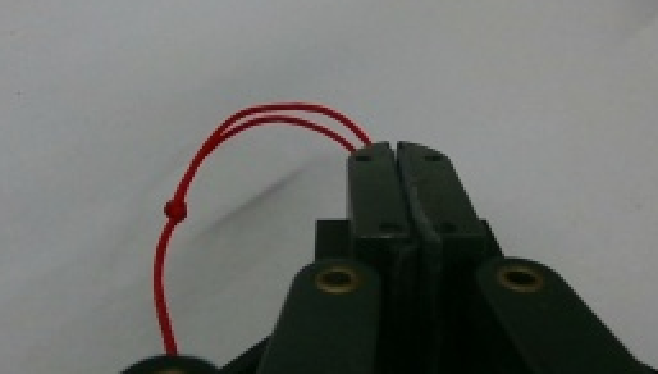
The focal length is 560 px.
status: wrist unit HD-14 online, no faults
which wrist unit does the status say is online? The wrist unit online is HD-14.
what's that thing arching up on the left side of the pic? a knotted red cord
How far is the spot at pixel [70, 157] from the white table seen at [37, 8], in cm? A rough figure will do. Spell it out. Six centimetres.
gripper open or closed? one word closed
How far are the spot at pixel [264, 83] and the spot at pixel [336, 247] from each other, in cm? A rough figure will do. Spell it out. Eight centimetres.
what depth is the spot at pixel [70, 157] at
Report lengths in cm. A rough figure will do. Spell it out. Fifteen centimetres.
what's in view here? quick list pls black gripper, red cord, pale surface
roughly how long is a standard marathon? about 42.2 km
